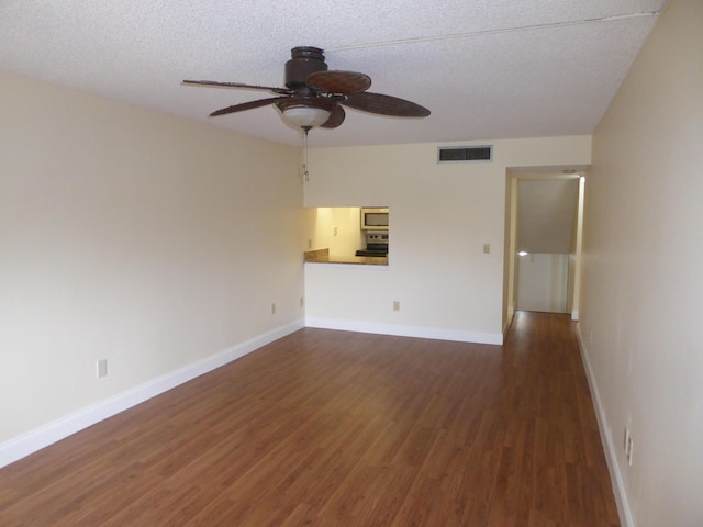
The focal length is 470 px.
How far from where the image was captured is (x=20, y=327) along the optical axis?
9.32ft

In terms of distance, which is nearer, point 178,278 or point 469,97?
point 469,97

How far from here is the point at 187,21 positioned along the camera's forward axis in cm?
205

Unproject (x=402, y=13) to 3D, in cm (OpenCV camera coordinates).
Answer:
(21, -104, 193)

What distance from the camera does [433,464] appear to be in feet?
9.17

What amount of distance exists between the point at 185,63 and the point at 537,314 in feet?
20.7

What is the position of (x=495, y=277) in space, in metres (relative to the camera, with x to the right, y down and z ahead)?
(1.65, 0.16, 5.33)

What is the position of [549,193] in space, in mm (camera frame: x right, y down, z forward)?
(3085, -1085, 7246)

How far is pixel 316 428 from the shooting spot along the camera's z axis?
10.7 feet

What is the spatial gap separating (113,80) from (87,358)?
1.89 metres

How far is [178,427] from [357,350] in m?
2.30

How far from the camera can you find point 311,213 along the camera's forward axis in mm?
6289

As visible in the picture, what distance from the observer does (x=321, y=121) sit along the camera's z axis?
2.27 m

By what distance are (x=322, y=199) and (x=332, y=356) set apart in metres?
2.11

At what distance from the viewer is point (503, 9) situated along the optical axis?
1.88 m

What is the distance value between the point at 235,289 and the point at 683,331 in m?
4.01

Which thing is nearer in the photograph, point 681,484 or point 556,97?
point 681,484

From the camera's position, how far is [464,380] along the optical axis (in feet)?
13.9

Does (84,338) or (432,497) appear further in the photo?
(84,338)

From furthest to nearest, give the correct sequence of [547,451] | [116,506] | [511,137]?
[511,137], [547,451], [116,506]

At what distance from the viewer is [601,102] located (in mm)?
3441

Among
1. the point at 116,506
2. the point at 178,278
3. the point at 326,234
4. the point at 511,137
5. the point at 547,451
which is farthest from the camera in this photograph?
the point at 326,234

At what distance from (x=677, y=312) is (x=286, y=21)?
189 cm
